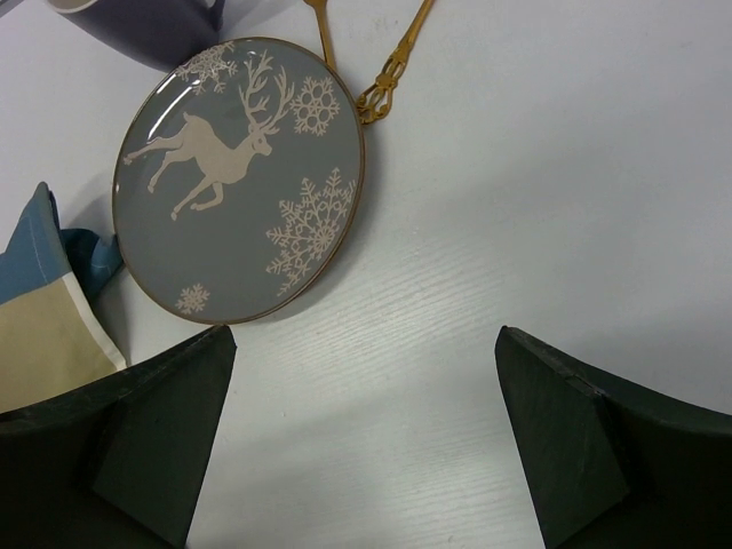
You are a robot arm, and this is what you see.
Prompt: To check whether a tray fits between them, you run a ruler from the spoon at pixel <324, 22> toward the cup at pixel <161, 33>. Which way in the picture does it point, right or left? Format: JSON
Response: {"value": "left"}

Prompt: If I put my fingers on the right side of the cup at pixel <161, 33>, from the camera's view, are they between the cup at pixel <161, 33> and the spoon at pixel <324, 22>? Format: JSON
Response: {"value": "yes"}

